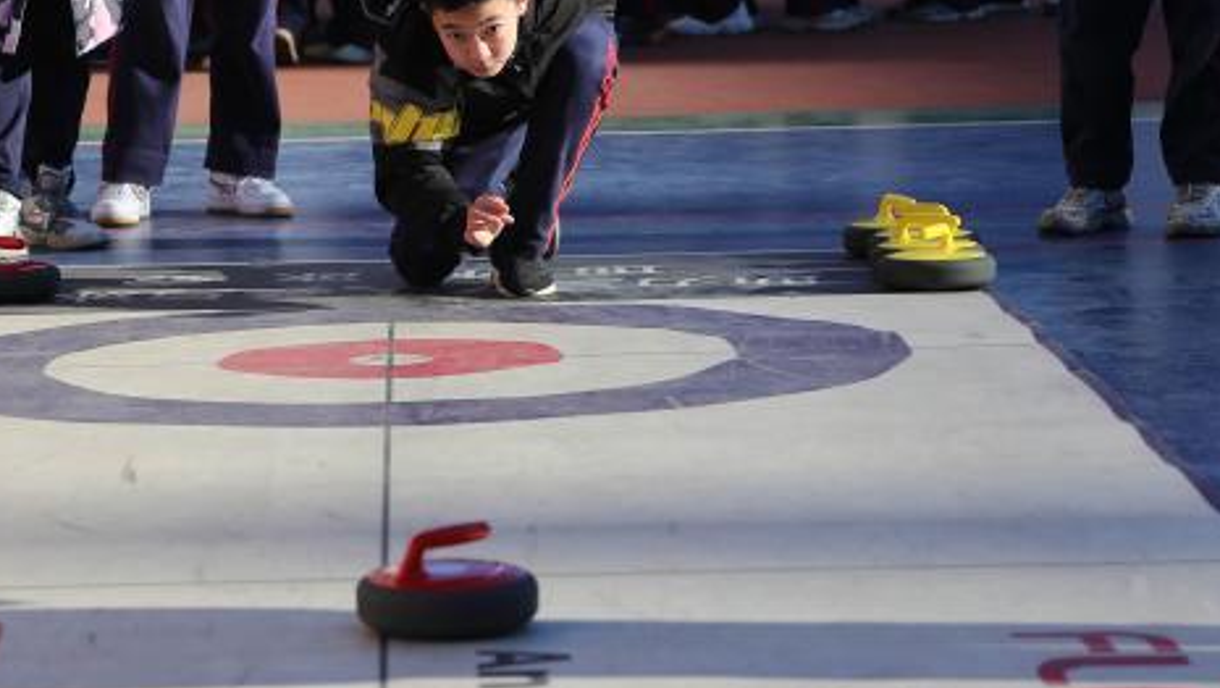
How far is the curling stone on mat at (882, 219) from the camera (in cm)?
744.5
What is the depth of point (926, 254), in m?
7.066
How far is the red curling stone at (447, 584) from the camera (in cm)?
417.6
